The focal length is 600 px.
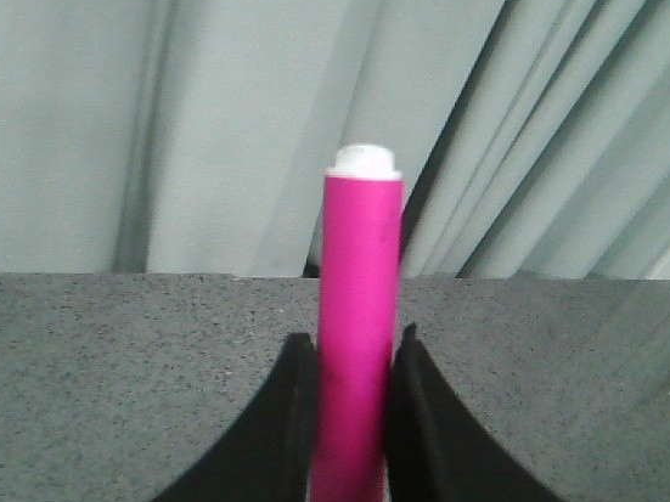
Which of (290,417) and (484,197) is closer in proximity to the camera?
(290,417)

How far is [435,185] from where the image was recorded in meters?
0.53

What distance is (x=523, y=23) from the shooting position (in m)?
0.43

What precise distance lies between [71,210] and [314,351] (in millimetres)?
329

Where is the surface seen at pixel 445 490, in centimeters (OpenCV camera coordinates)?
(1.2, 2.7, 6.9)

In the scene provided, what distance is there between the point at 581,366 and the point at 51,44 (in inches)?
19.85

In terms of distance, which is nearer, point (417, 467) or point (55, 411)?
point (417, 467)

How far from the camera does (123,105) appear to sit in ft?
1.18

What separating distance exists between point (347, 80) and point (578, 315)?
1.298 feet

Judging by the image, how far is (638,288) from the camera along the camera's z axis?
745 mm

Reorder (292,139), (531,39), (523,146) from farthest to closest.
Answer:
(523,146) → (531,39) → (292,139)

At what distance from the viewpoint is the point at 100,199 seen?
39.5cm

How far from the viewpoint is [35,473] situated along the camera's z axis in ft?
1.03

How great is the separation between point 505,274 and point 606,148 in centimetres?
16.7

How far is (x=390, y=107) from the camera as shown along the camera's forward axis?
1.522ft

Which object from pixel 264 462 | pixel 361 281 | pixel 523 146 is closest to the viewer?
pixel 264 462

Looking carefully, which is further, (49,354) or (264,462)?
(49,354)

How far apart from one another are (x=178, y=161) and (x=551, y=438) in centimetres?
34.9

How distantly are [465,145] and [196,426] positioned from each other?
0.30 metres

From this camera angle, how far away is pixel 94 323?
1.292 feet

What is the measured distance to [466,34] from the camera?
43.2cm

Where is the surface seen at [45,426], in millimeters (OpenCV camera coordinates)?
(-153, 92, 334)

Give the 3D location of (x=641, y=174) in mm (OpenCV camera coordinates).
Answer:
(316, -79, 607)
